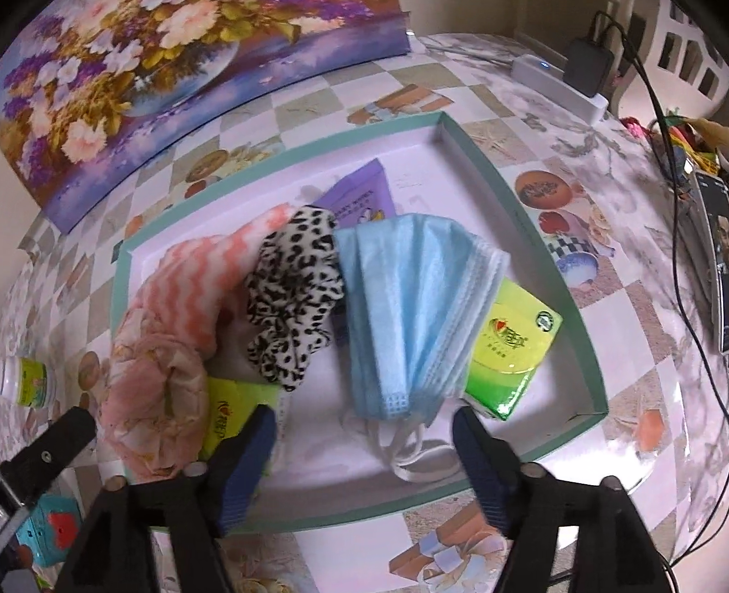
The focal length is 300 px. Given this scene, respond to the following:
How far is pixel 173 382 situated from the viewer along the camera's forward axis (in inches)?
4.69

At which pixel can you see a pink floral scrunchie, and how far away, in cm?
(152, 390), 10.7 cm

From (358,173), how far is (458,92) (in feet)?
0.587

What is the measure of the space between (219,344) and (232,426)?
0.219 feet

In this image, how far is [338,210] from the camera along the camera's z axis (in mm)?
177

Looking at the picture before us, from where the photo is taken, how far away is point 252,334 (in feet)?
0.589

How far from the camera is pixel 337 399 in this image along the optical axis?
0.159 metres

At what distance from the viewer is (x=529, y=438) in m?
0.135

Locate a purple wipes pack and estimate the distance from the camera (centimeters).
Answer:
(361, 199), 17.3 centimeters

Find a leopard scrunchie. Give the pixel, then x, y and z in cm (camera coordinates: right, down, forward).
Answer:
(294, 297), at (-3.3, 0.0, 14.2)

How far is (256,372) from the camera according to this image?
0.560 ft

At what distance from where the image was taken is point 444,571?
0.372 ft

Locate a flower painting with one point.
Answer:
[170,67]

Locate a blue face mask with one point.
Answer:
(414, 297)

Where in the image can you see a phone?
[725,258]

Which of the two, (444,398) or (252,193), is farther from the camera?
(252,193)

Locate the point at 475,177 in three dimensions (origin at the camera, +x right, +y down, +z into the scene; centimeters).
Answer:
(7.8, -8.6, 19.3)

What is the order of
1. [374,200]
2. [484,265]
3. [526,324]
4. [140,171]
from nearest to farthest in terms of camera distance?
[484,265], [526,324], [374,200], [140,171]

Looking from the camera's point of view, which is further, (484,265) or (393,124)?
(393,124)

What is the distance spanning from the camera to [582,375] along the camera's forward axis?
0.426 feet

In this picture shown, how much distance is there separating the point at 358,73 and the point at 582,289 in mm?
321

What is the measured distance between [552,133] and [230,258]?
0.968ft

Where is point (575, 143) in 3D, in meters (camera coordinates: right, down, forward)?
(0.203, -0.155, 0.211)
